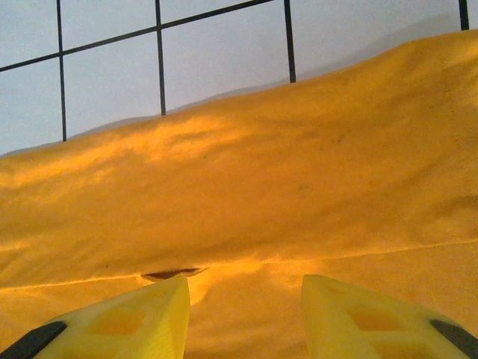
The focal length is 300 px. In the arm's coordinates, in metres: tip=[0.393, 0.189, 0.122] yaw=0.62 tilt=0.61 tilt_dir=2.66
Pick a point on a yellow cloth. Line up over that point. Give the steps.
Yellow cloth: at (339, 175)
Going straight down, the gripper lands at: (293, 245)
Gap right in the picture ≈ 0.030 m
Gap up in the picture ≈ 0.045 m
Picture right, in the arm's axes = (cos(yaw), sin(yaw)) = (cos(0.62), sin(0.62)) = (0.814, 0.581)
Picture up, in the arm's axes = (-sin(yaw), cos(yaw)) = (-0.581, 0.814)
Move = gap right × picture right + gap up × picture up = 0.030 × (0.814, 0.581) + 0.045 × (-0.581, 0.814) = (-0.002, 0.054) m
New position = tip + move = (0.393, 0.189) + (-0.002, 0.054) = (0.391, 0.243) m
Distance to move = √((-0.002)² + 0.054²) = 0.054 m
Lined up to begin with (within 0.02 m)? 0.054 ≥ 0.02, so no
